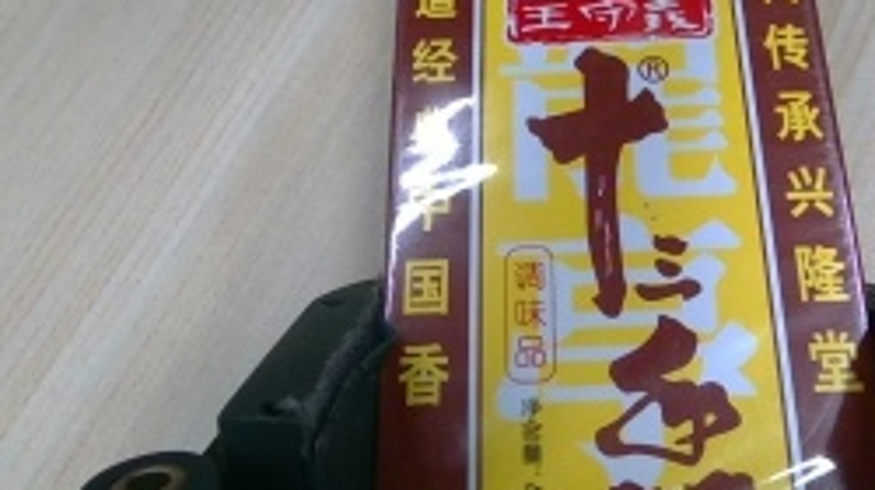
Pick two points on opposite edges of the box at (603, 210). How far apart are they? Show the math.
Physical size: about 5.1 cm
Edges: (390, 210), (848, 210)
Apparent size = 848 - 390 = 458 px
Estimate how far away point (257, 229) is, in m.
0.125
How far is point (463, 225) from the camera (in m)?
0.084
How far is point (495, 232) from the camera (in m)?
0.083
